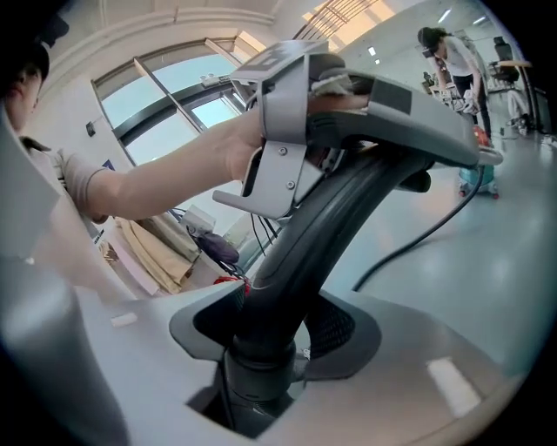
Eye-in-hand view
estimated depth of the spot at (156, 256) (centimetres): 63
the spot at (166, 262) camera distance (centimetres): 66
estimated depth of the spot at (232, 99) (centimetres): 162
